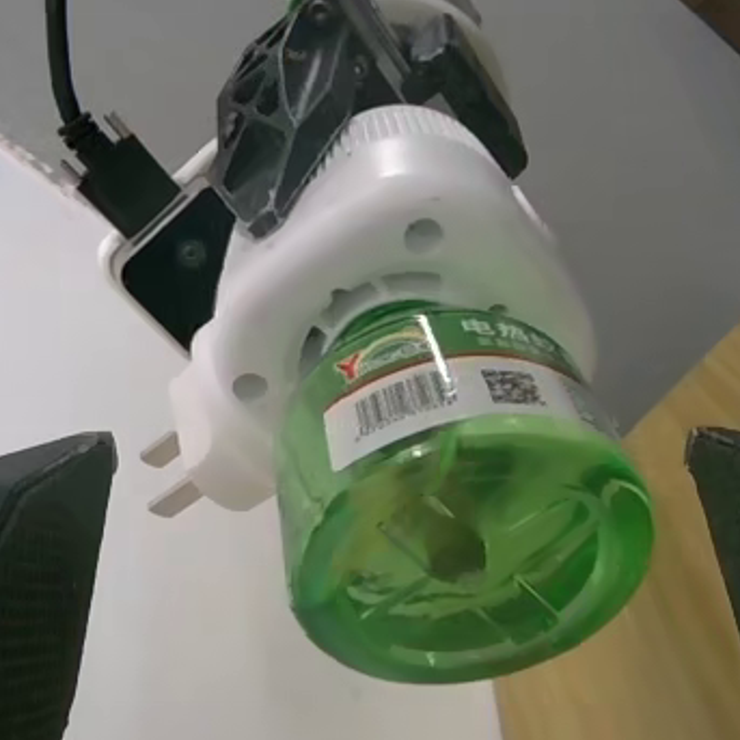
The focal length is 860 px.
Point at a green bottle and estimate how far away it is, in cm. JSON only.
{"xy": [469, 516], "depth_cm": 9.7}
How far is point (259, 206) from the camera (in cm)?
14.2
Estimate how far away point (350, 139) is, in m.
0.138
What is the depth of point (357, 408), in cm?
10.1
